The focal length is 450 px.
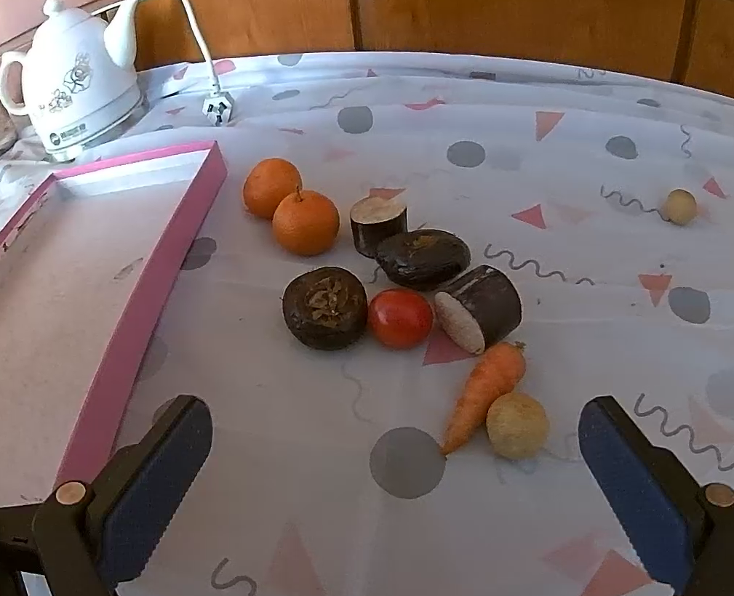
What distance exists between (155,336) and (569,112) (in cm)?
34.8

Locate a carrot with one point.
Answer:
(484, 395)

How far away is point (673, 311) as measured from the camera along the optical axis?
0.21 meters

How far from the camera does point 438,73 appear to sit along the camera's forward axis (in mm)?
448

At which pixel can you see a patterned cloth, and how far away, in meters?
(622, 309), 0.219 meters

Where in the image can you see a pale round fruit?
(518, 424)

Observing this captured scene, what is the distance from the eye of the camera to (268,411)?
0.19 m

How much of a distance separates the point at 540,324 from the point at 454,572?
5.15 inches

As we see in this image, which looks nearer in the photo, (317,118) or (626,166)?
(626,166)

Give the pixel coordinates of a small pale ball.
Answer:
(681, 206)

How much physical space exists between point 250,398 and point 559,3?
1.579ft

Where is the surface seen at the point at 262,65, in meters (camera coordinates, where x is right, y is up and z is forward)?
(-0.126, 0.268, 0.461)

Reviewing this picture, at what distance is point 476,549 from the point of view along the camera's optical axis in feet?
0.47

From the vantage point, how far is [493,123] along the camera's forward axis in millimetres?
339

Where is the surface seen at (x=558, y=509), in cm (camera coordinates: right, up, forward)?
(7.3, -8.5, 15.1)

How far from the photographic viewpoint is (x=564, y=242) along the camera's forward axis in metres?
0.26

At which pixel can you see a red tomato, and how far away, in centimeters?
(399, 317), 20.6 centimeters

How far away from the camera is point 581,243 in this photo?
0.850ft

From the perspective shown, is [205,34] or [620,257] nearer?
[620,257]

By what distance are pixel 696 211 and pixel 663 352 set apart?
5.27 inches

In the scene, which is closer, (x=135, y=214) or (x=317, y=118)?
(x=135, y=214)

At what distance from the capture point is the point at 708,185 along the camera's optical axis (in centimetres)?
28.8
